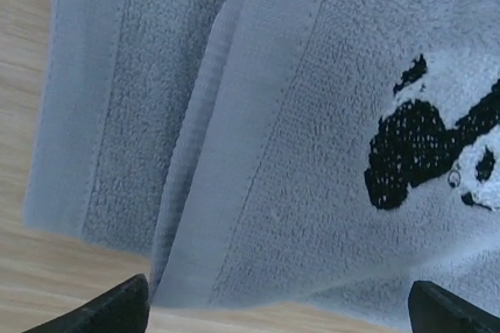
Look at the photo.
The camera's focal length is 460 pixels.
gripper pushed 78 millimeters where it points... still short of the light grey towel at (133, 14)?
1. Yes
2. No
2. No
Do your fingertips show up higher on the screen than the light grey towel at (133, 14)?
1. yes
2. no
2. no
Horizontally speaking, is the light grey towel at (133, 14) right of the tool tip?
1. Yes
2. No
2. No
